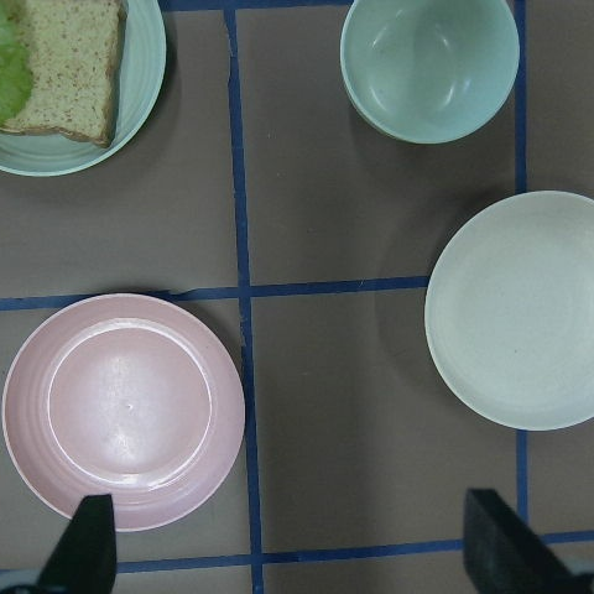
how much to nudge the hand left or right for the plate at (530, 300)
9.3 in right, more or less.

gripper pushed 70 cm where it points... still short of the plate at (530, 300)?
no

